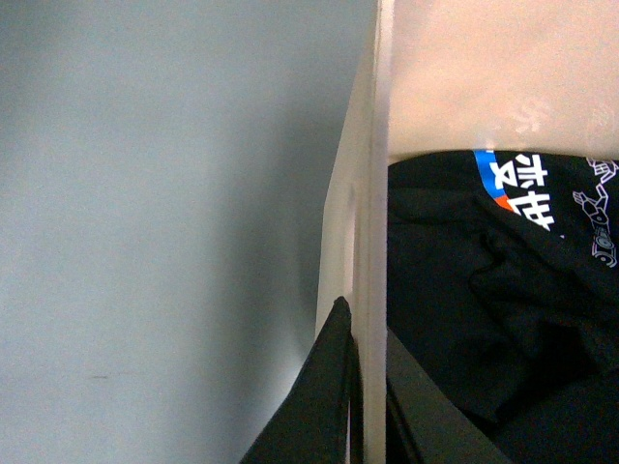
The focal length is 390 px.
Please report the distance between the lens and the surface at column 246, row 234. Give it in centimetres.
approx. 38.4 cm
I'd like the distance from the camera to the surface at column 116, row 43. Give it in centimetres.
approx. 41.5 cm
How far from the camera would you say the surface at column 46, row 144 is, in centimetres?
approx. 39.0 cm
